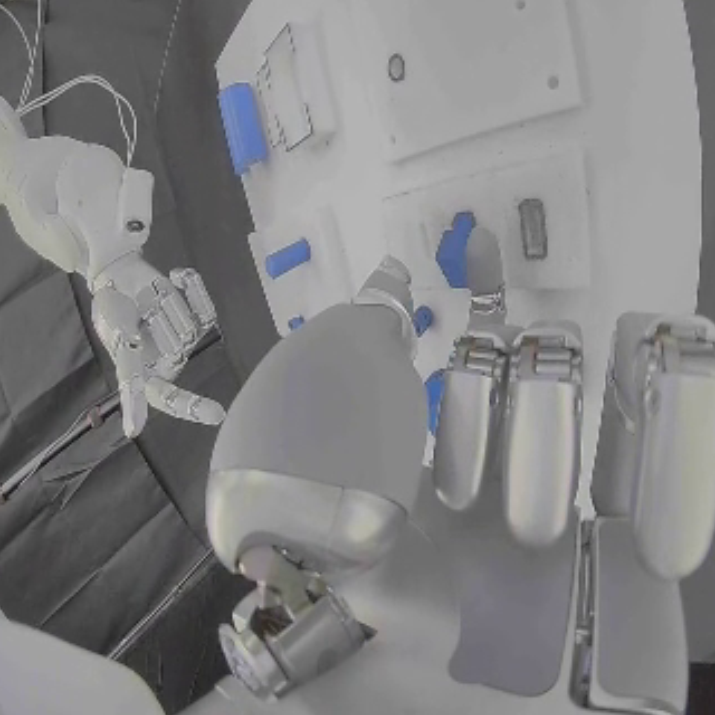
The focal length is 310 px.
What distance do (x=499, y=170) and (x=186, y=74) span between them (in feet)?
1.620

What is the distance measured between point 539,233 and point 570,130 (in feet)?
0.128

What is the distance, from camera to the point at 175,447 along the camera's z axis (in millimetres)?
991

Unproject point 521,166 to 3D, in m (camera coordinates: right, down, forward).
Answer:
(0.070, -0.065, 0.106)

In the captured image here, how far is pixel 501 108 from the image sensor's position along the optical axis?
0.098m

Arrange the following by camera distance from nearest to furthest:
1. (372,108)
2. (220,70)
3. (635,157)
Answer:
(635,157)
(372,108)
(220,70)

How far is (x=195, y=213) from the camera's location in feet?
1.684

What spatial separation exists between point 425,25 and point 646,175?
0.371ft

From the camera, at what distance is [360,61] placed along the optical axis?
5.66 inches

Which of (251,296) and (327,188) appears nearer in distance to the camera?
(327,188)

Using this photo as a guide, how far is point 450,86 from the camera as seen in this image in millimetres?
109

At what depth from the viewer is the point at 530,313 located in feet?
0.446

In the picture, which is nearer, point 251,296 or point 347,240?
point 347,240

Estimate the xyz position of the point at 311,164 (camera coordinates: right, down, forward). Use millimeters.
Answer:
(-39, -117, 214)

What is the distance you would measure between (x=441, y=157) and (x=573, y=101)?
0.072m

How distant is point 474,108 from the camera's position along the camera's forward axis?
0.106m

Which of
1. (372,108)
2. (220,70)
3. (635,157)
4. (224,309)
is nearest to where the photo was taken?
(635,157)

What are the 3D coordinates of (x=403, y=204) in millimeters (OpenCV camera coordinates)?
(25, -69, 161)

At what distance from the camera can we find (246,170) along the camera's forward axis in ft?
0.950

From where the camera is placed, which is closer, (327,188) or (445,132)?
(445,132)

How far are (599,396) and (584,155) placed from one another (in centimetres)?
9.7

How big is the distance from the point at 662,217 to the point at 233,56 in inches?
14.00

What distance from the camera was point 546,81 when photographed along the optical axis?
80 millimetres
